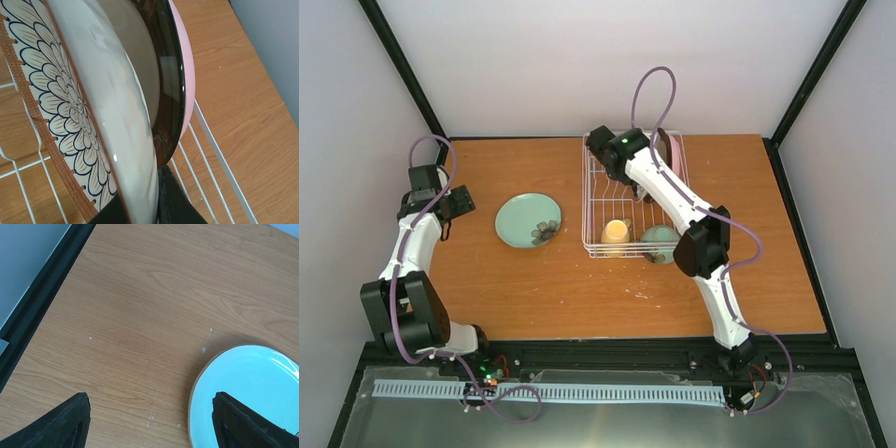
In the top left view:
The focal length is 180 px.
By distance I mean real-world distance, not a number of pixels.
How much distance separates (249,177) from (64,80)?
0.365 m

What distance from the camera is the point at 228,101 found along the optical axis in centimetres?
38.4

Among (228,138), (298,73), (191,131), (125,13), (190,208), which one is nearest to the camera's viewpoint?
(190,208)

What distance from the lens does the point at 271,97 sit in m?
0.430

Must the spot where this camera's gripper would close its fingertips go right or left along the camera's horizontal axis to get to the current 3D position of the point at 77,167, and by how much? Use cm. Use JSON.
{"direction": "left", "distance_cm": 7.2}

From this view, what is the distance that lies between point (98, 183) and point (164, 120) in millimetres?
88

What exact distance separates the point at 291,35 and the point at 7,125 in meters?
0.611

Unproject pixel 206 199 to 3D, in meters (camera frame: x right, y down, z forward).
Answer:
(0.098, 0.152, 0.311)

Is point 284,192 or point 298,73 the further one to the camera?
point 298,73

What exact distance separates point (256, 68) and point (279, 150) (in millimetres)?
196

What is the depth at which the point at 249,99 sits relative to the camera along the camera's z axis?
0.405 metres

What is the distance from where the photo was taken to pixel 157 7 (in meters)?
0.108

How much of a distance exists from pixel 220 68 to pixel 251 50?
12.2cm

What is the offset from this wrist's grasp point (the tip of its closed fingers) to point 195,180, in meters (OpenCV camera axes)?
(0.078, 0.086, 0.216)

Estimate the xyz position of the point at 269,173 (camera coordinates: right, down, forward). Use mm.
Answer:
(245, 128, 369)

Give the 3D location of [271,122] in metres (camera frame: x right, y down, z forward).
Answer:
(0.277, 0.026, 0.408)

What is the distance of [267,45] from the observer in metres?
0.495

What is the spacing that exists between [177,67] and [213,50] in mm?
346

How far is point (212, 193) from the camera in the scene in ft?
1.044

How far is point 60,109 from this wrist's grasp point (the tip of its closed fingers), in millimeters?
140

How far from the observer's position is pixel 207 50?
0.402 meters

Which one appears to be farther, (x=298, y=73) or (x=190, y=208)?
(x=298, y=73)

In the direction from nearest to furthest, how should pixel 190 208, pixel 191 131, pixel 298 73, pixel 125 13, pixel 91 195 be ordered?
pixel 190 208 → pixel 125 13 → pixel 91 195 → pixel 191 131 → pixel 298 73

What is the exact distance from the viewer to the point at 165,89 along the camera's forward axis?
0.128 meters

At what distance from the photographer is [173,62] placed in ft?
0.366

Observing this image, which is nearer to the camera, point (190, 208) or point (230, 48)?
point (190, 208)

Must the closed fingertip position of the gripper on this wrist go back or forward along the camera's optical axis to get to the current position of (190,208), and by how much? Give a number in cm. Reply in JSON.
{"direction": "back", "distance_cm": 4.1}
